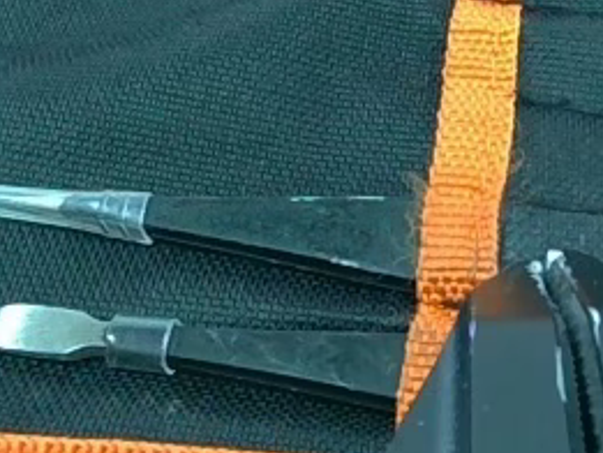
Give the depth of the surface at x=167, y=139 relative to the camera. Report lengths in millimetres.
121 millimetres

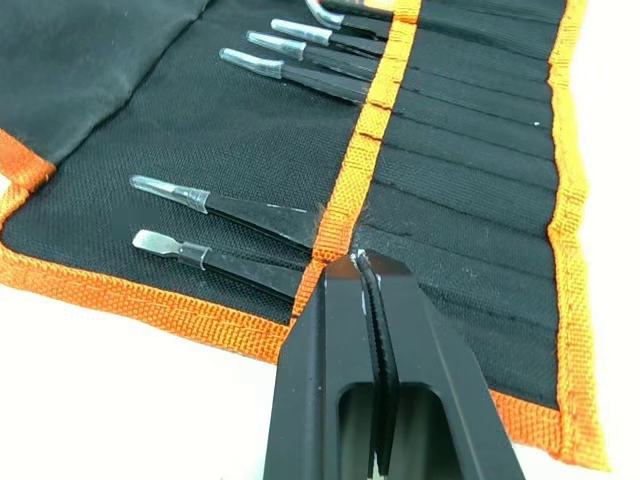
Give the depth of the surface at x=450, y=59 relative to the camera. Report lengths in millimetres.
150 millimetres

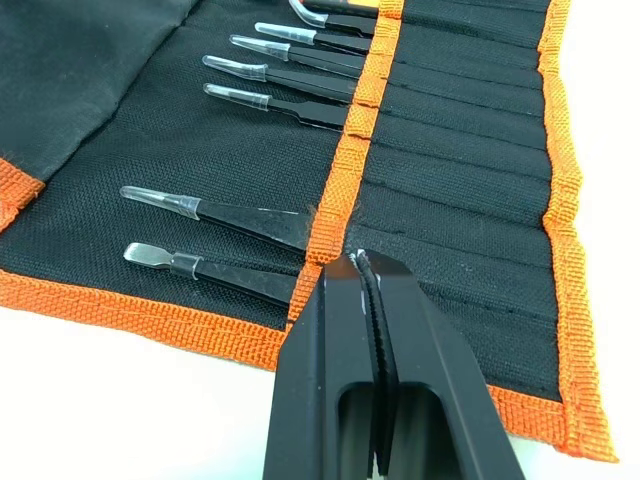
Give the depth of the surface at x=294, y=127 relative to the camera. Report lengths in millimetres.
129 millimetres

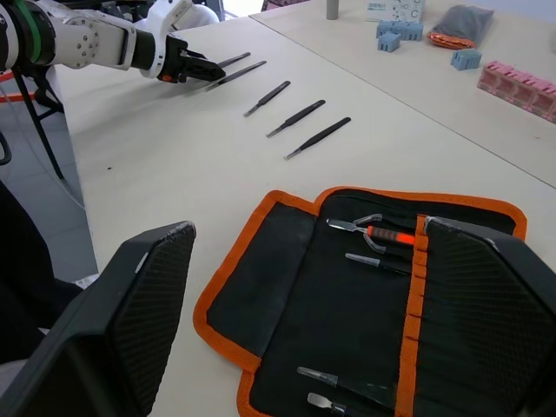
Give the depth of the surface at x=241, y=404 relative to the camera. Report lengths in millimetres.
197 millimetres

